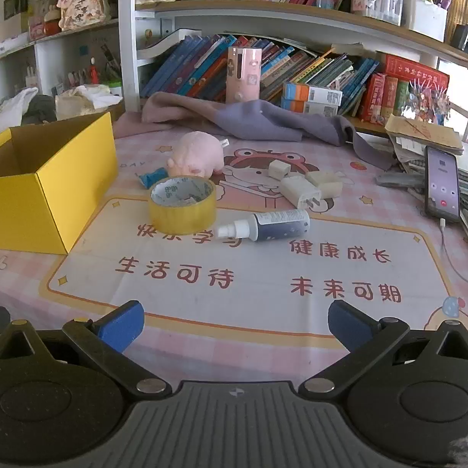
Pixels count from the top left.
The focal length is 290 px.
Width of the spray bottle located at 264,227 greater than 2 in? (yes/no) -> no
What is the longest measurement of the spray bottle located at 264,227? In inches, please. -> 4.6 in
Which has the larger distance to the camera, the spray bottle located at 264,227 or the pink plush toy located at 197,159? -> the pink plush toy
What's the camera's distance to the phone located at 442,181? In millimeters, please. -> 418 mm
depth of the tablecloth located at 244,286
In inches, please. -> 11.7 in
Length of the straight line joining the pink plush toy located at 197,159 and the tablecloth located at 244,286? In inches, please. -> 8.2 in
